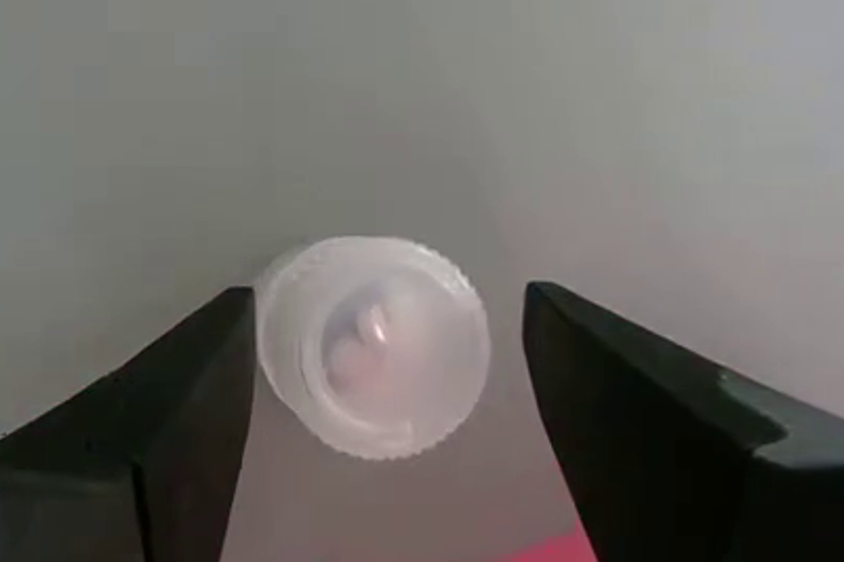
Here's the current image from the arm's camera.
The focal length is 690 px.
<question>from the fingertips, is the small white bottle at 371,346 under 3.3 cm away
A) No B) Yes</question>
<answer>B</answer>
